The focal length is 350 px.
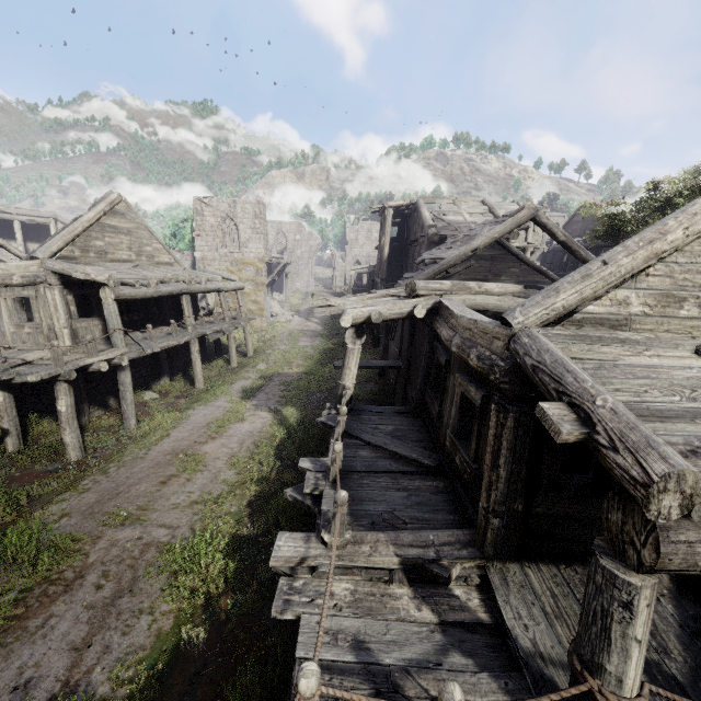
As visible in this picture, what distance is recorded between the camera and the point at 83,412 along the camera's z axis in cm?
1302

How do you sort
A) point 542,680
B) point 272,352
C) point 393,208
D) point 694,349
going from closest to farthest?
point 542,680, point 694,349, point 272,352, point 393,208

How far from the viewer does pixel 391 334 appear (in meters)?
17.3

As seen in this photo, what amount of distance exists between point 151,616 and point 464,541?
206 inches

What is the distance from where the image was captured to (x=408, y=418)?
9.15 metres

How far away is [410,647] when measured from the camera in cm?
383

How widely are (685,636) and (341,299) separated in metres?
8.85

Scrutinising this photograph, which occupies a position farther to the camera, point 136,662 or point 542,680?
point 136,662

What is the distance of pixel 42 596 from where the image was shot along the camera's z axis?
6.02m

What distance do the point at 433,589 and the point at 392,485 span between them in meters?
1.98

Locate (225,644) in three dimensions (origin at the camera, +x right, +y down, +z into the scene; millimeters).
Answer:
(-1971, 4621, 5508)

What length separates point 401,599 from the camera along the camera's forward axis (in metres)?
4.39

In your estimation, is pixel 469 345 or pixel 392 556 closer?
pixel 392 556

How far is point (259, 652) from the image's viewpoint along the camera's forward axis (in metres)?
5.41

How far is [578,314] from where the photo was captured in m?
4.73

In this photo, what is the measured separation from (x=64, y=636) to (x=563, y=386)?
7.85 metres

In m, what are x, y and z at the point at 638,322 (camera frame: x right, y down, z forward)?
(3.88, -0.38, 4.73)

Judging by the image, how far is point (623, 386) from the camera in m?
3.59

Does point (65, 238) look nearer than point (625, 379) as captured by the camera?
No

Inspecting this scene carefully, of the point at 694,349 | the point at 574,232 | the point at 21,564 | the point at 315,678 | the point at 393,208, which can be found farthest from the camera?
the point at 574,232

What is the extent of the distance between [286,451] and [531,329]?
9.04m

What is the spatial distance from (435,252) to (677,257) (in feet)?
39.9

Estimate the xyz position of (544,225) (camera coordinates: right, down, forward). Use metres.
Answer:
(7.22, -4.65, 13.01)
